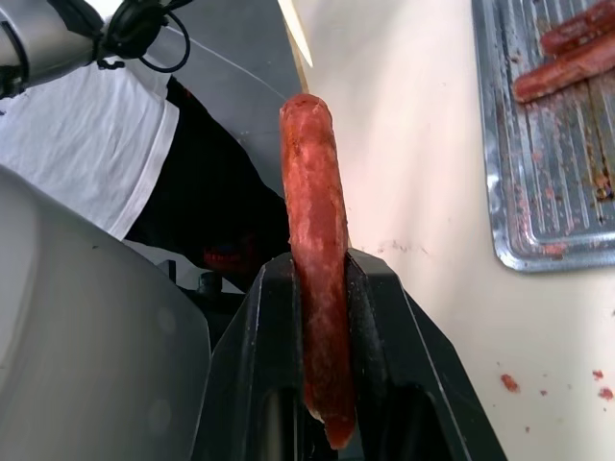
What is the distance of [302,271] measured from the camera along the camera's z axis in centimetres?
8.3

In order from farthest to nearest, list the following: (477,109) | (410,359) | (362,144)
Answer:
1. (362,144)
2. (477,109)
3. (410,359)

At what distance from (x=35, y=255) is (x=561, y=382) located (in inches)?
10.64

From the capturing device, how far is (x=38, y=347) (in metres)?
0.179

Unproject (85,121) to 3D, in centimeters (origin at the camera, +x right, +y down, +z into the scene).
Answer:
(-26.4, -13.4, 46.1)

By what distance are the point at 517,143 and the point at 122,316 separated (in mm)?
255

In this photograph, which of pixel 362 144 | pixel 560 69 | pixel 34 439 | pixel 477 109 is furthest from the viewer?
pixel 362 144

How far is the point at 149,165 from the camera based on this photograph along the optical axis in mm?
504

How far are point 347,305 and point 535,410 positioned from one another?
6.38 inches

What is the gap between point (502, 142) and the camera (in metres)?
0.225

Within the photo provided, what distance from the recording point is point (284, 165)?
0.318 feet

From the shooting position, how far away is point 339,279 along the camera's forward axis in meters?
0.082

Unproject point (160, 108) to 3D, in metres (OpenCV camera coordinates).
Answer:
(-0.190, -0.167, 0.513)

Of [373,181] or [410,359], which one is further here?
[373,181]

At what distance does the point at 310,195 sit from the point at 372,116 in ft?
0.799

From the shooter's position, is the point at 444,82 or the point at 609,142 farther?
the point at 444,82

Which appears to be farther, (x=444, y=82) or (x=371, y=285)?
(x=444, y=82)

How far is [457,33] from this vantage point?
279mm

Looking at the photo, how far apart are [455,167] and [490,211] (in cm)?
4.5

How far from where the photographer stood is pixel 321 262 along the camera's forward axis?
8.2 cm

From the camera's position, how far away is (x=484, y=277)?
0.216 meters

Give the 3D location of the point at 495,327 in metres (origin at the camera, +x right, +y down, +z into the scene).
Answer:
(0.105, 0.052, 0.205)

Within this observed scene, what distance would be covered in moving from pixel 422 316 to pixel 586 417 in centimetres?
16.5
